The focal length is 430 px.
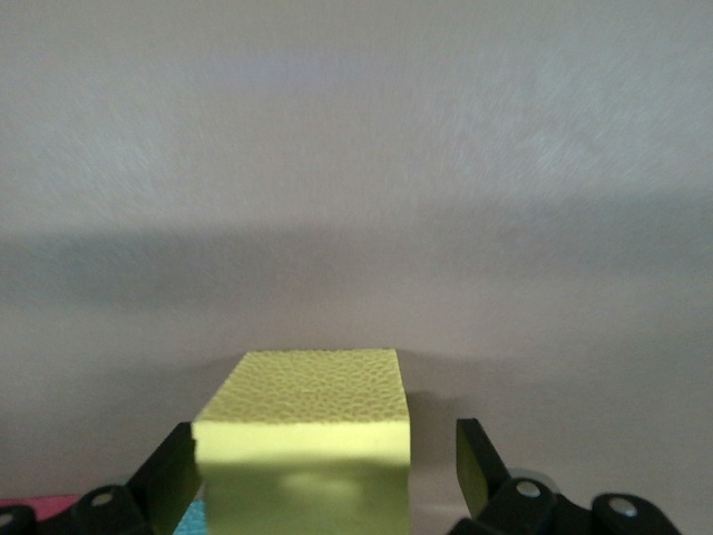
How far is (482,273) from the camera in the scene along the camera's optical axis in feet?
0.542

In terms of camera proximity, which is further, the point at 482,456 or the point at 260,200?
the point at 260,200

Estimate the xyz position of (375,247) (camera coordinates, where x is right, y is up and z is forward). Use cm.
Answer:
(0.6, 0.8, 16.4)

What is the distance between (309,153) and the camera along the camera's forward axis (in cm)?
15.8

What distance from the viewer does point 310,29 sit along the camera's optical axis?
0.152 meters

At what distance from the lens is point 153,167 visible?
160 mm

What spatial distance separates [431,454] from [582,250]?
101 mm

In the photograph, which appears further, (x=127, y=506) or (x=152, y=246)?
(x=152, y=246)

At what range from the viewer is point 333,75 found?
154 millimetres

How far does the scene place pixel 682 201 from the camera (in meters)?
0.160

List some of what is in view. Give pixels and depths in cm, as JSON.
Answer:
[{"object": "yellow block", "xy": [306, 436], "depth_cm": 11.2}]

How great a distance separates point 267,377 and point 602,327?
0.423 feet

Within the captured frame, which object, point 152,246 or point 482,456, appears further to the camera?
point 152,246

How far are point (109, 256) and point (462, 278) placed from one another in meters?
0.137

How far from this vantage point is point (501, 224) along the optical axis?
16.2 cm

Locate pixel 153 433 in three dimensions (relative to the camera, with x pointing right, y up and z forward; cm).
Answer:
(-8.6, -6.8, 17.8)

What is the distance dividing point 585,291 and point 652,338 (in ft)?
0.111

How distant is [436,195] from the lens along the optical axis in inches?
6.32
